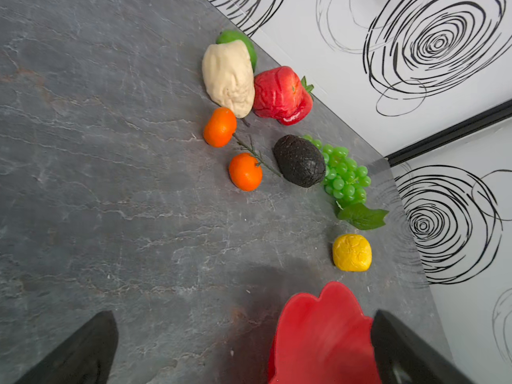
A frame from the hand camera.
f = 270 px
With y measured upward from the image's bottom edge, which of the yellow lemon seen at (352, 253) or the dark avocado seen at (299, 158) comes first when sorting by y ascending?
the yellow lemon

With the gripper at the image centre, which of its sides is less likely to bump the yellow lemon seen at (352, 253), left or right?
left

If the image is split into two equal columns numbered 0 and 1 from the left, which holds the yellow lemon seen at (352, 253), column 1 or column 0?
column 1

